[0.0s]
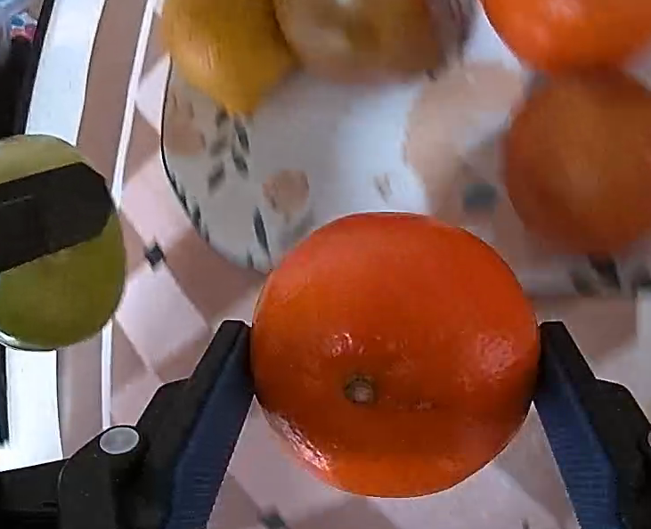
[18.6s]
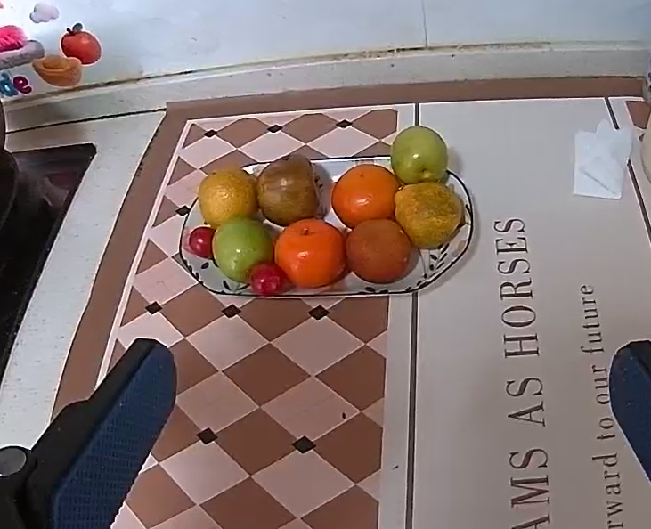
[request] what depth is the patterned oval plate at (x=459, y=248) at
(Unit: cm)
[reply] 45.5
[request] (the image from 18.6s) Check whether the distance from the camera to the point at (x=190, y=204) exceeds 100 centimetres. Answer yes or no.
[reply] No.
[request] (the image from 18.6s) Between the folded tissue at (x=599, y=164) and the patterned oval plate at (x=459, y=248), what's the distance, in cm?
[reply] 17.1
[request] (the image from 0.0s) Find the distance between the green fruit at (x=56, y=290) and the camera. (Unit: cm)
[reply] 12.8
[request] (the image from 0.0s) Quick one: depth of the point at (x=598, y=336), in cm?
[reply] 17.4
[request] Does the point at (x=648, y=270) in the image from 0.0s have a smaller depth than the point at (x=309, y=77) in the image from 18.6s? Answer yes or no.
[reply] Yes.
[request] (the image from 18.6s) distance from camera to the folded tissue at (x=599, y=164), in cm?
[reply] 47.5
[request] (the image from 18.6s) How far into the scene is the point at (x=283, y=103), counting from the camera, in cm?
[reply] 64.8
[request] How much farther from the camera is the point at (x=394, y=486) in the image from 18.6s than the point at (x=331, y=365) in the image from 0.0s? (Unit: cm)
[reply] 29.3
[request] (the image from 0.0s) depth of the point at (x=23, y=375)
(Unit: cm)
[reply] 35.0
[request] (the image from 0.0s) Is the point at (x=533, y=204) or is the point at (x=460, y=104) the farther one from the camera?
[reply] point at (x=460, y=104)
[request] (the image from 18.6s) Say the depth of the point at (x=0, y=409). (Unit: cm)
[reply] 48.5
